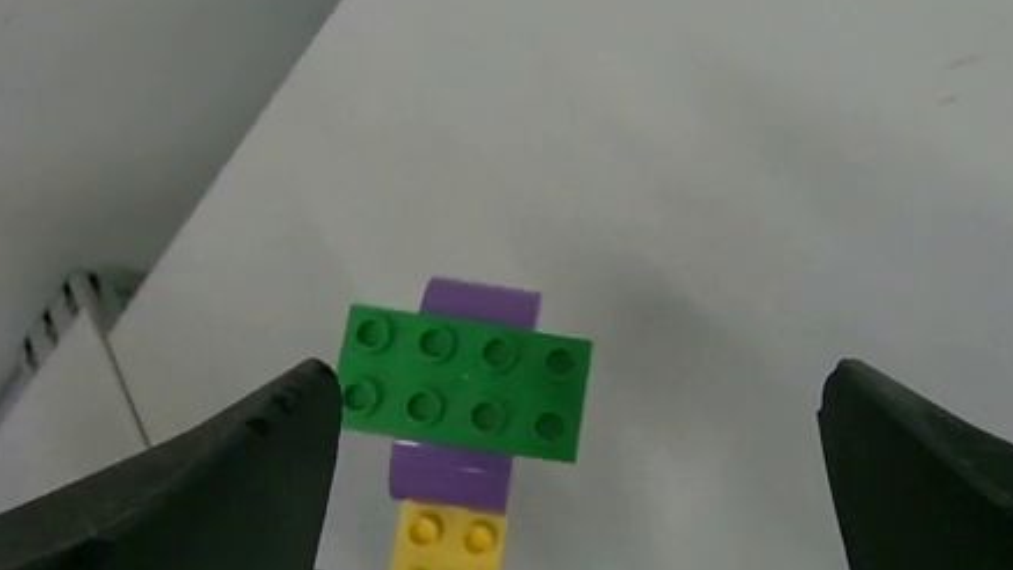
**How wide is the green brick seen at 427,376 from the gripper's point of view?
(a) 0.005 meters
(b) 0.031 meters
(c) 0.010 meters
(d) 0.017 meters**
b

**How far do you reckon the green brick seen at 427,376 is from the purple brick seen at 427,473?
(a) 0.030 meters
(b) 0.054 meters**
a

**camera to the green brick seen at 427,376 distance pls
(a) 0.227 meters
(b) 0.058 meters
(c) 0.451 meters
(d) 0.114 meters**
a

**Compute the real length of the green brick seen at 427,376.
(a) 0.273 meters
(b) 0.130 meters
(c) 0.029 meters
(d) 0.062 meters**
d

